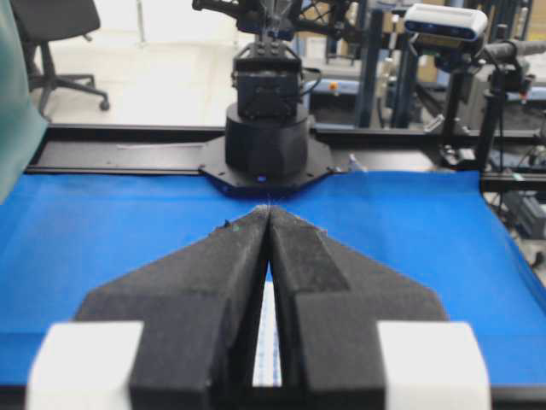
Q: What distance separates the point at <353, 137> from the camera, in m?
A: 1.017 m
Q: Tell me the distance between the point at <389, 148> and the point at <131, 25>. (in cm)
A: 431.4 cm
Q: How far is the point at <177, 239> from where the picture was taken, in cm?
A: 71.4 cm
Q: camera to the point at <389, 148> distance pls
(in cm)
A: 100.1 cm
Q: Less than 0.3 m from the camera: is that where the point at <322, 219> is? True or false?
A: false
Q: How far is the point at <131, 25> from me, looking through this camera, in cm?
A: 480.8 cm
